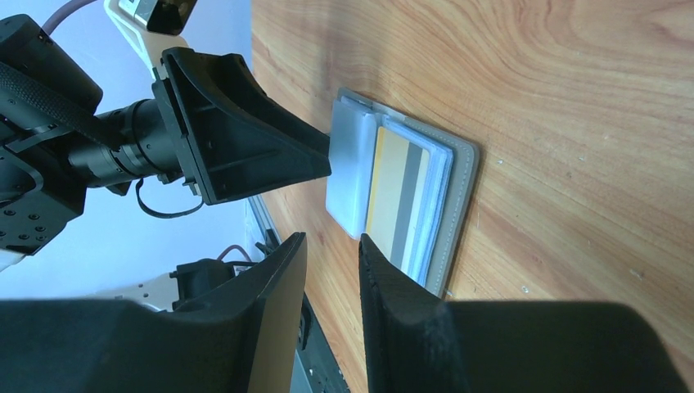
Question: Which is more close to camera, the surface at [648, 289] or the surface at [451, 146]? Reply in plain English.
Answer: Should be the surface at [648, 289].

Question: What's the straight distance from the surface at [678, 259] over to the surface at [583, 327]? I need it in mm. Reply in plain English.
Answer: Somewhere around 105 mm.

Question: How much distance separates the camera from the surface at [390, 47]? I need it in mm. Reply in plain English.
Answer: That's 221 mm.

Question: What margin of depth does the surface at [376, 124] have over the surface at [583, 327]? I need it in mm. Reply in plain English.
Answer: by 200 mm

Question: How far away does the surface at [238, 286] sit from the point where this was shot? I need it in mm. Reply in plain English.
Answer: Roughly 88 mm from the viewpoint.

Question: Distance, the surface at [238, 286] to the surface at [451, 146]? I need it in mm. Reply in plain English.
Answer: 129 mm

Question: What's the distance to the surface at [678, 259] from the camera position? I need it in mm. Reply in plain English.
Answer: Looks like 102 mm.

